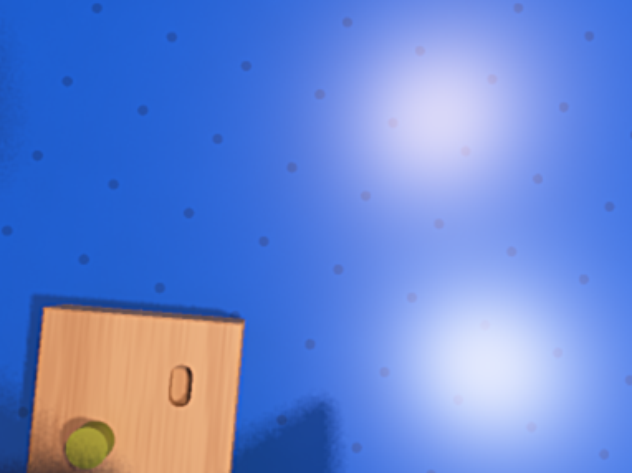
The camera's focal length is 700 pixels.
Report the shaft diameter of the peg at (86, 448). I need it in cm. 1 cm.
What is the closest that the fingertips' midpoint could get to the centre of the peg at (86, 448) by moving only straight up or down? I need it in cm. 4 cm.
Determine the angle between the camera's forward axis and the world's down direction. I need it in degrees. 5°.
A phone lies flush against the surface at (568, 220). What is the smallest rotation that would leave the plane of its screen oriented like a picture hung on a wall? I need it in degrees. 90°.
